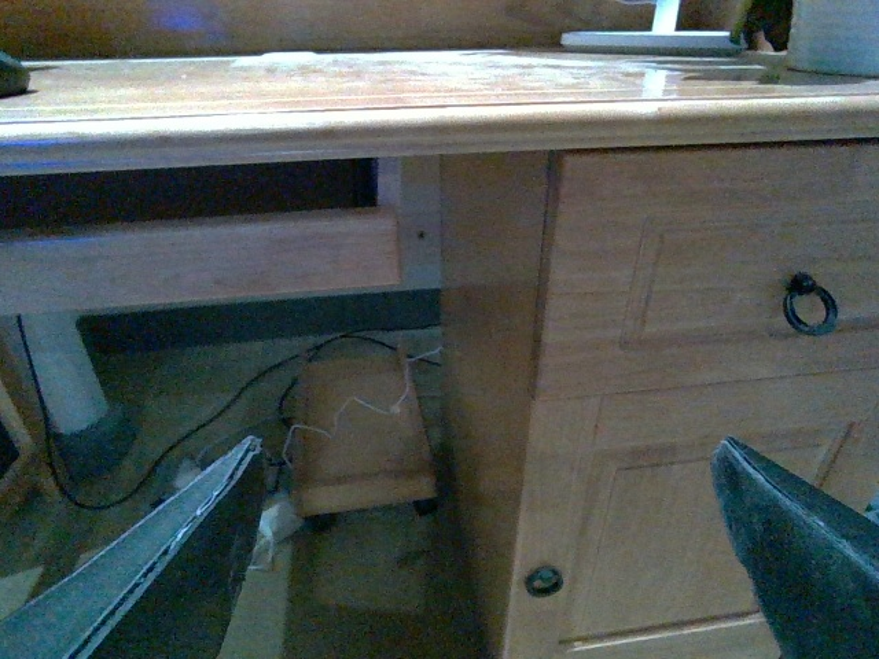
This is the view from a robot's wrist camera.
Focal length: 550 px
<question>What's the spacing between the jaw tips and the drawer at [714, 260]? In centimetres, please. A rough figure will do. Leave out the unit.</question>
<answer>36</answer>
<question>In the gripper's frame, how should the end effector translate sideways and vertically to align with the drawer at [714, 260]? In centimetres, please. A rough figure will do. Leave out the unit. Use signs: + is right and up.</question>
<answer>19, -8</answer>
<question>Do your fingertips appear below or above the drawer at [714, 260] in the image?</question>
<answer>below</answer>
